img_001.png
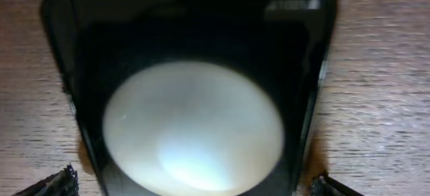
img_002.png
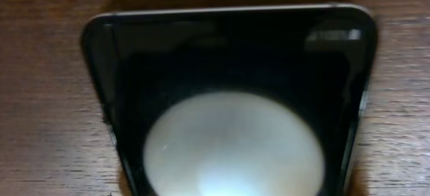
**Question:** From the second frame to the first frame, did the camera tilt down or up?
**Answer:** Down.

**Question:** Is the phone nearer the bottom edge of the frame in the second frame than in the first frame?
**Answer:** Yes.

